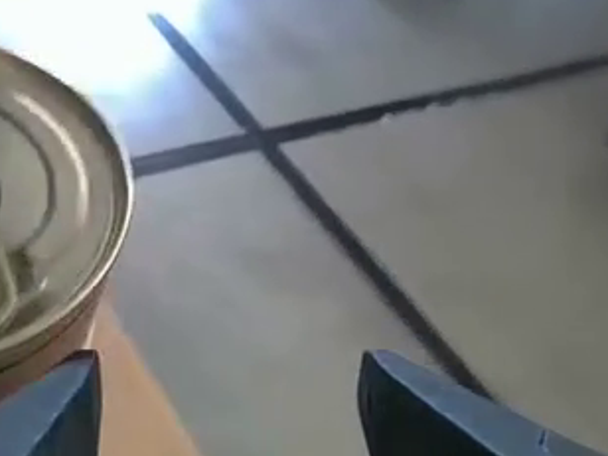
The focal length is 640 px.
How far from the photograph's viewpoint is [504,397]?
157.4 centimetres

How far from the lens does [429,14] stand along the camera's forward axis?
9.379ft

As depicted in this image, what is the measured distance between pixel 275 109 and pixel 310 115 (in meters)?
0.117

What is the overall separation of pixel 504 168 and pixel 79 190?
2241 mm

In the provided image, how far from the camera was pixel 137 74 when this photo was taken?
75.94 inches

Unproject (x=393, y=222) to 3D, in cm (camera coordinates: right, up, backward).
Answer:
(24.1, 1.3, -187.4)

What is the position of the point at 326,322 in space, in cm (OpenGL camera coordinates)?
(4.9, -22.4, -153.1)

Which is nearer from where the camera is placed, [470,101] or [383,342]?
[383,342]

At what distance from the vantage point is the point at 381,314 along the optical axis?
5.297 feet

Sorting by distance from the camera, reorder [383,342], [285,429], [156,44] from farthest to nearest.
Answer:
[156,44] → [383,342] → [285,429]

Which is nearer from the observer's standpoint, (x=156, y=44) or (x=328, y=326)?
(x=328, y=326)

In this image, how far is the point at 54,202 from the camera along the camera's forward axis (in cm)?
12.4

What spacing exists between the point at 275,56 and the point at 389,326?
108.8 cm

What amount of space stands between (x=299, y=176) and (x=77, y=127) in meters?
1.729

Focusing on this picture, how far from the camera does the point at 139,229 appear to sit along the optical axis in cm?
151.3

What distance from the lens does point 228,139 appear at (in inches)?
73.33

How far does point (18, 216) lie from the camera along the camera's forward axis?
0.120 metres

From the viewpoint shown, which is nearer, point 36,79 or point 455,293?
point 36,79

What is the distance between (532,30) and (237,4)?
55.30 inches

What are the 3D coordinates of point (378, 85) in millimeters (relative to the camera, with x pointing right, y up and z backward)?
(243, 489, -2348)

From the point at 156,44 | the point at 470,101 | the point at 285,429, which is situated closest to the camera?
the point at 285,429

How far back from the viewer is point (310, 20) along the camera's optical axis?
2493 millimetres
